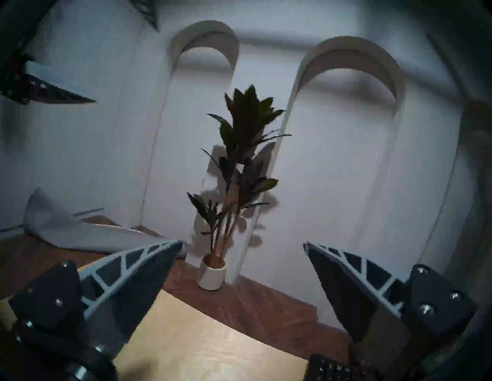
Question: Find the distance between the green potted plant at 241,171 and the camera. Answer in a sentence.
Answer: From the look of it, the green potted plant at 241,171 is 1360 mm from the camera.

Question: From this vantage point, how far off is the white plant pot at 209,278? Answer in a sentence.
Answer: The depth of the white plant pot at 209,278 is 1436 mm.

